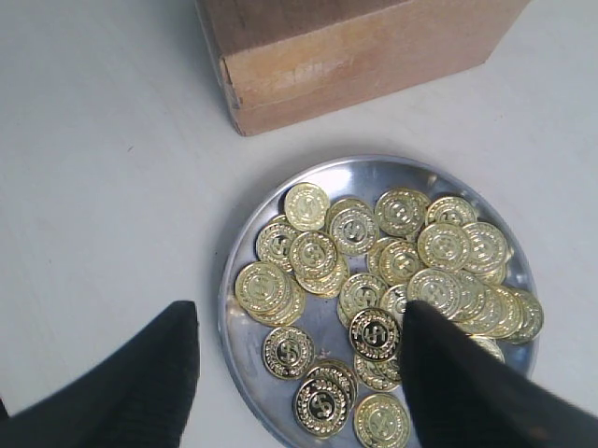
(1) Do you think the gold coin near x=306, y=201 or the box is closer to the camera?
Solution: The box.
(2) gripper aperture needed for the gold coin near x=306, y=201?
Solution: 0.032 m.
